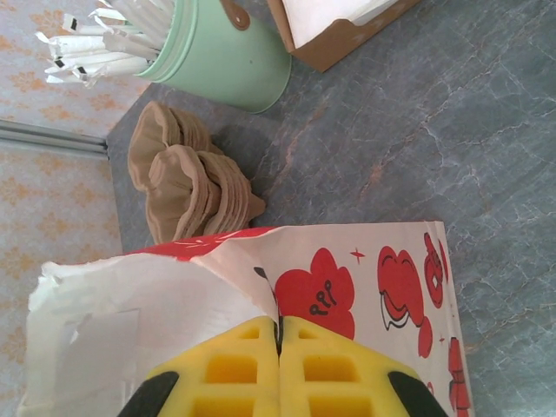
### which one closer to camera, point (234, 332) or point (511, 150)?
point (234, 332)

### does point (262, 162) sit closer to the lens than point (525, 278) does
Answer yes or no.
no

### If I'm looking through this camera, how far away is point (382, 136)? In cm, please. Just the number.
32.6

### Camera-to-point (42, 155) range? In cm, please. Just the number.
70.9

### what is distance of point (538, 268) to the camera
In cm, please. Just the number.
24.5

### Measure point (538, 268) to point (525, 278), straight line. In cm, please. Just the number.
1.1

